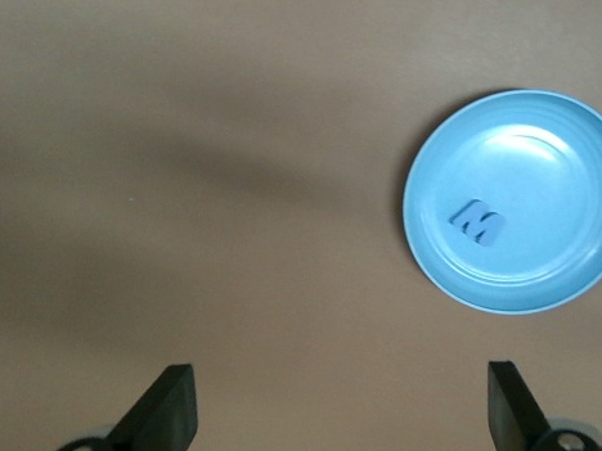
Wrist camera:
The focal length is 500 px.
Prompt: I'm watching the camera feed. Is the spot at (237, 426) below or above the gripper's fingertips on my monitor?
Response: Below

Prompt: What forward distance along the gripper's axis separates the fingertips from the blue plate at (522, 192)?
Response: Around 27.4 centimeters

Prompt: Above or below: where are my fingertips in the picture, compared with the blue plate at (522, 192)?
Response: Below

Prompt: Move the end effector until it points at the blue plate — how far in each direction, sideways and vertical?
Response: Right by 14.2 centimeters; up by 2.5 centimeters

